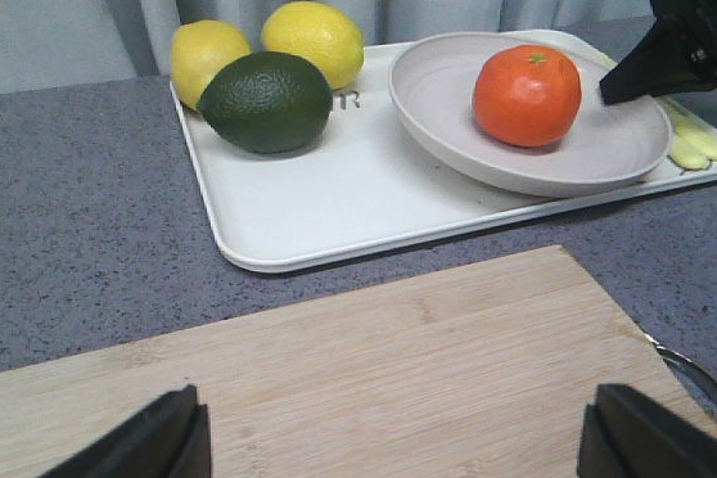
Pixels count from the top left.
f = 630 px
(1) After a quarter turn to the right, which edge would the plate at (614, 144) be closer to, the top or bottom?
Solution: bottom
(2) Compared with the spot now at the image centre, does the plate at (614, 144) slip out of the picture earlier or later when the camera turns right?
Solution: later
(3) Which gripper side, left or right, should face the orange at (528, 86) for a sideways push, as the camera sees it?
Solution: right
